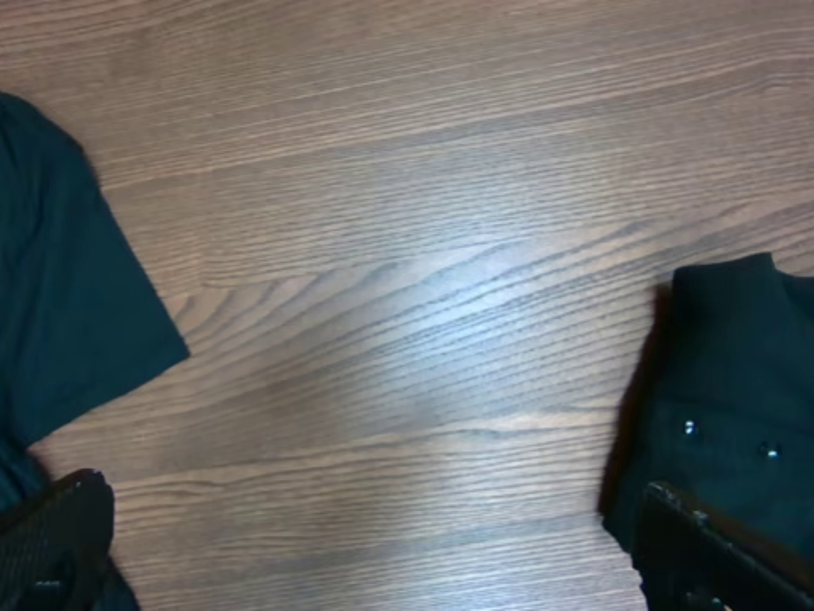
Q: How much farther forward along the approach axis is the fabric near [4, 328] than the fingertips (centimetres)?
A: Approximately 26.9 centimetres.
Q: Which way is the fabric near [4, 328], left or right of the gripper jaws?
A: Left.
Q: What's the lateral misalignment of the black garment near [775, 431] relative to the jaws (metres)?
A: Right 0.236 metres.
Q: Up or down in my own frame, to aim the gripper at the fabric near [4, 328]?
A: Down.
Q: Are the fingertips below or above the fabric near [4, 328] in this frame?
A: Below.
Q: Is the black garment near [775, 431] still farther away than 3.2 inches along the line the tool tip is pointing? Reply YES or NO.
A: YES.
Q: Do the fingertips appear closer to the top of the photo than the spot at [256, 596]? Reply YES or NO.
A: YES.
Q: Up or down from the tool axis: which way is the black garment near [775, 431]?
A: Down.
